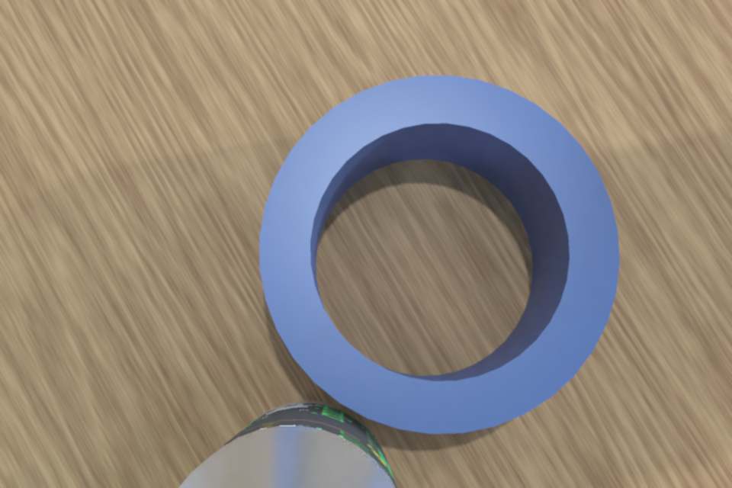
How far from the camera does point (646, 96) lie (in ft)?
0.983

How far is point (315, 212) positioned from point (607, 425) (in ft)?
0.420

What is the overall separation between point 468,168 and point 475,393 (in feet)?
0.293

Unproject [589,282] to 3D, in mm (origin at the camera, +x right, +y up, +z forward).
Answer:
(65, -11, 242)

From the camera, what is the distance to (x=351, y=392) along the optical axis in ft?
0.776

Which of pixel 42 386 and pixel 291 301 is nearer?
pixel 291 301

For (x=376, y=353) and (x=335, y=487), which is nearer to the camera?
(x=335, y=487)

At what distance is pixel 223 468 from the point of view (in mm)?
170

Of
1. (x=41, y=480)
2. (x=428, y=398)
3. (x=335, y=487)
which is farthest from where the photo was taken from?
(x=41, y=480)

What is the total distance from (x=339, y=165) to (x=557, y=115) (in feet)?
0.315

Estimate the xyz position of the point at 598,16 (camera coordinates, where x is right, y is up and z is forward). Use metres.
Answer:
(0.085, 0.083, 0.303)

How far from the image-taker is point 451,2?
302mm

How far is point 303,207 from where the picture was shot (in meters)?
0.243

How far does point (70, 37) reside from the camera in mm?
297

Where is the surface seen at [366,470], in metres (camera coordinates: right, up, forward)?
(0.000, -0.048, 0.175)

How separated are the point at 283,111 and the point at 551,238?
10.5cm

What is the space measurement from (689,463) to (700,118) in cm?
12.2

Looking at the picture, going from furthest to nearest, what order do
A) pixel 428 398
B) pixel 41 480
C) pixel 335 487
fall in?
pixel 41 480
pixel 428 398
pixel 335 487

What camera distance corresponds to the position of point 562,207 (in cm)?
24.5

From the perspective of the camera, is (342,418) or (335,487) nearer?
(335,487)

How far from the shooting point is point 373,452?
0.675 ft

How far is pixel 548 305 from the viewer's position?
0.835 feet

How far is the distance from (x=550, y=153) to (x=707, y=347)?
99mm
